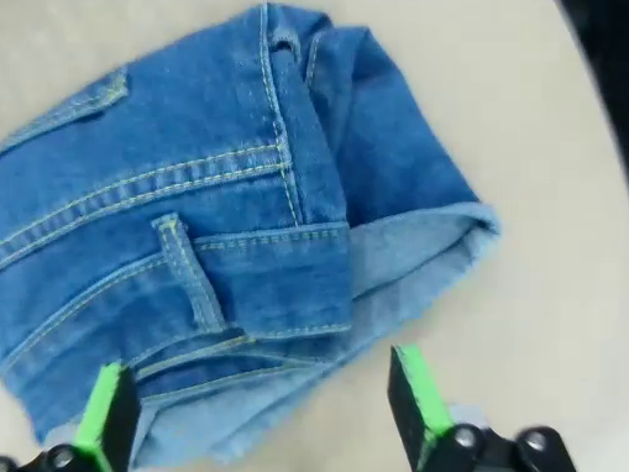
- Has the denim at column 198, row 265 got more than 3.4 inches of space between it and the camera?
- Yes.
- I'd like the distance from the camera to the spot at column 16, row 85.
- About 7.8 inches.
- What is the depth value of the spot at column 231, row 341?
- About 7.8 inches.
- If I'm looking through this camera, how far away is the spot at column 335, row 298?
- About 7.0 inches.
- What's the z-distance of the spot at column 257, row 57 from the camera?
- About 6.5 inches.
- Report the depth value at the spot at column 308, row 198.
- About 6.7 inches.
- Of the two, the spot at column 545, row 150 and the spot at column 260, row 220, which is closest to the camera?
- The spot at column 260, row 220.
